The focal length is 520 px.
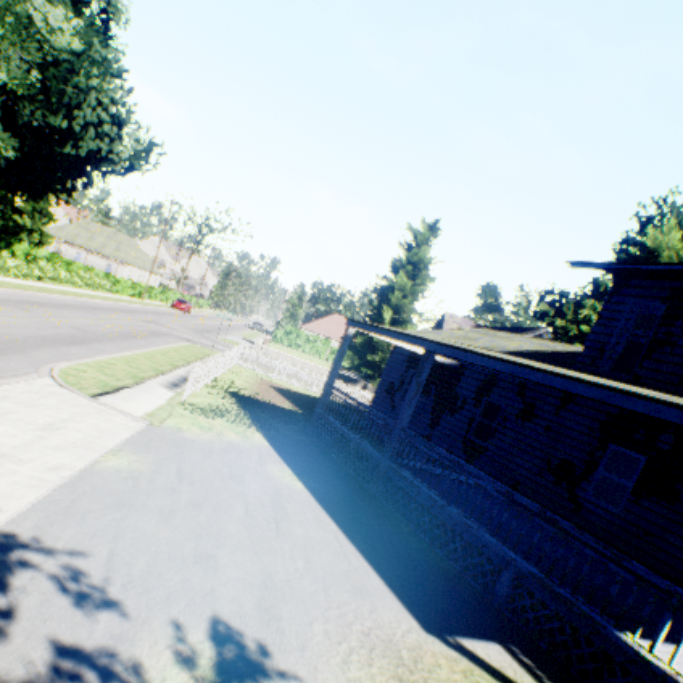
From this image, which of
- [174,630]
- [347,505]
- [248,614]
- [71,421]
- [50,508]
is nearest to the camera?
[174,630]

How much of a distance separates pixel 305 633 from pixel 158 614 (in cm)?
190

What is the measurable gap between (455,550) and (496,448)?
6348mm

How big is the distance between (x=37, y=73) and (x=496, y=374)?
90.9 ft

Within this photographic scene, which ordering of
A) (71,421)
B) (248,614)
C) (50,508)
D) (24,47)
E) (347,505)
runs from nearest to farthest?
1. (248,614)
2. (50,508)
3. (71,421)
4. (347,505)
5. (24,47)

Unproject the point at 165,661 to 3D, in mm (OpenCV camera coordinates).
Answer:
(-1761, 3206, 4632)

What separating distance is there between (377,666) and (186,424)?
905 centimetres

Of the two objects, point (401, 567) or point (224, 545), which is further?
point (401, 567)

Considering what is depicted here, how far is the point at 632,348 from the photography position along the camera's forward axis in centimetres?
1529

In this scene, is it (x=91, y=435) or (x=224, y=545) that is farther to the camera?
(x=91, y=435)

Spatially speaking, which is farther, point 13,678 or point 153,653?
point 153,653

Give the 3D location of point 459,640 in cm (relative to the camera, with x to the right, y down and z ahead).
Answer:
(176, 455, 760)

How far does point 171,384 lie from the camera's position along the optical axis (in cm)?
1768

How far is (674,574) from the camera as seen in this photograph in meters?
12.0

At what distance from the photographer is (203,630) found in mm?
5344

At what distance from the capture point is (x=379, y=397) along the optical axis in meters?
24.8

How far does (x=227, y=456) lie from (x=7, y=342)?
8.61m

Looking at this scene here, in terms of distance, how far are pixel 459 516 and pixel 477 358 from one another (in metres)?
3.56

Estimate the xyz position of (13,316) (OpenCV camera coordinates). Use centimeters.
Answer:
(-1326, -97, 1951)

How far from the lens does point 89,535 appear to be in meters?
6.28

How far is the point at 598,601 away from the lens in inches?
355

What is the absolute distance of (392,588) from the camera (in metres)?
8.44

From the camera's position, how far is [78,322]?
79.3 feet
